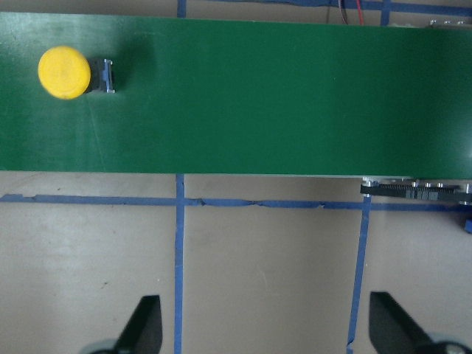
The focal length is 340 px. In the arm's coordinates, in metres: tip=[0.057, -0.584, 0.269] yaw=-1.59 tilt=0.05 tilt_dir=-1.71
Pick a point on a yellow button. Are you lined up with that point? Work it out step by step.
Yellow button: at (64, 74)
Where the gripper would land: (236, 197)
Error right in the picture ≈ -0.151 m
Error up in the picture ≈ 0.134 m
Picture right, in the arm's axes = (cos(yaw), sin(yaw)) = (cos(-1.59), sin(-1.59)) = (-0.019, -1.000)
Picture up, in the arm's axes = (-sin(yaw), cos(yaw)) = (1.000, -0.019)
Move = error right × picture right + error up × picture up = -0.151 × (-0.019, -1.000) + 0.134 × (1.000, -0.019) = (0.137, 0.148) m
New position = tip + move = (0.057, -0.584) + (0.137, 0.148) = (0.194, -0.436) m
Length of the move = √(0.137² + 0.148²) = 0.202 m
Lined up (within 0.02 m)? 0.202 ≥ 0.02, so no
